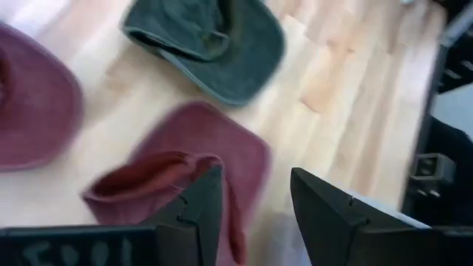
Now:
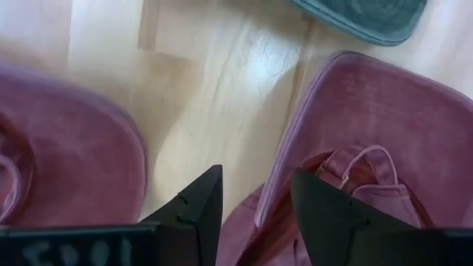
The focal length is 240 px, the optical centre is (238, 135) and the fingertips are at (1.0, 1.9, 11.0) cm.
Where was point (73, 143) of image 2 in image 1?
[38, 100]
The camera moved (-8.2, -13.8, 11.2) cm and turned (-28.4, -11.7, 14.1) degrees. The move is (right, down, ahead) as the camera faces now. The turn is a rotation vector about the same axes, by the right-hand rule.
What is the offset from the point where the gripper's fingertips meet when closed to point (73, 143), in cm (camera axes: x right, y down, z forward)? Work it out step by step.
In image 1: (38, 100)
Lens distortion: small
With the camera's turn undone = (38, 100) rotated by (28.4, 11.7, -14.1) degrees = (71, 24)
Disparity in y = 24 - 143 = -119 px
Pixels from centre = 24 - 135 = -111 px
Depth = (focal length × move down - pixels from centre × move ahead) / disparity = (240 × (-13.8) - (-111) × 11.2) / (-119) = (-3312 - (-1243.2)) / (-119) = -2068.8 / (-119) = 17.4 cm
Right of the camera = (x - centre x) × depth / focal length = (73 - 238) × 17.4 / 240 = -12.0 cm
Down from the camera = (y - centre y) × depth / focal length = (143 - 135) × 17.4 / 240 = 0.6 cm
From the fingertips = (right, down, depth) - fingertips = (-12.0, 0.6, 17.4) - (1.0, 1.9, 11.0) = (-13.0, -1.3, 6.4) cm
If I closed now, would that point be between the fingertips? no
